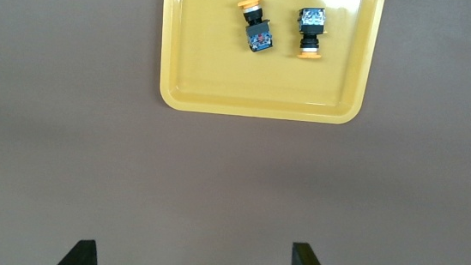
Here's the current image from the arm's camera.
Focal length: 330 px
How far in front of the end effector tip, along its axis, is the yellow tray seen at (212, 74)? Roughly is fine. 0.41 metres
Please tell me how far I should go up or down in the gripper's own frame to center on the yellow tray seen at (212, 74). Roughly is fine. 0.11 metres up
